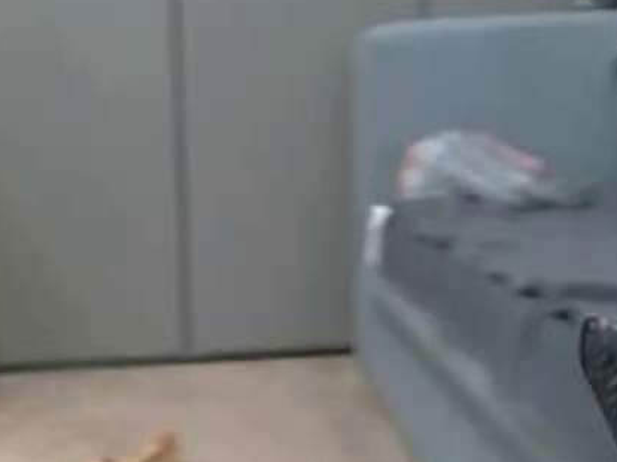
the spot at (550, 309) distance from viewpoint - 72 cm
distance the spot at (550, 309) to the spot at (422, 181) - 69 cm
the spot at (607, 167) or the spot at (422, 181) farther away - The spot at (607, 167)
